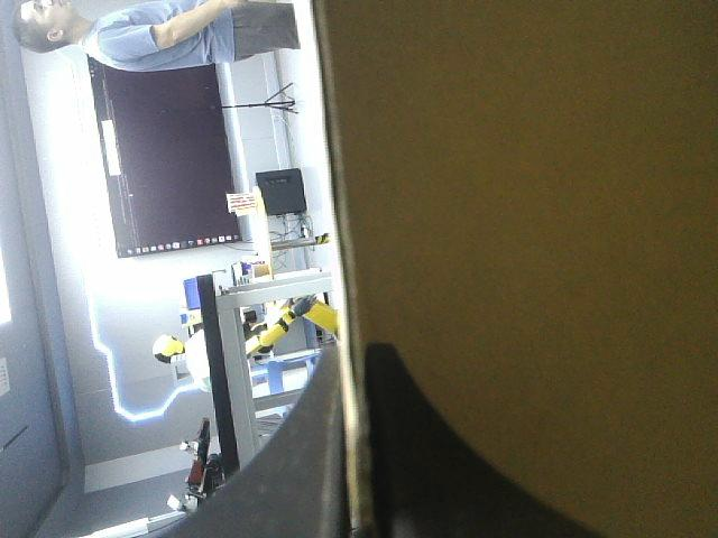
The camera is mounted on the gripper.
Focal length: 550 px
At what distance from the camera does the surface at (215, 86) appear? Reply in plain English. I'd estimate 5.43 m.
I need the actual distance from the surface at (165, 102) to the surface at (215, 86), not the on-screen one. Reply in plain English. 0.50 m or so.
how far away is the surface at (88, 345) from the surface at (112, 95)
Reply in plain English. About 2.40 m apart.
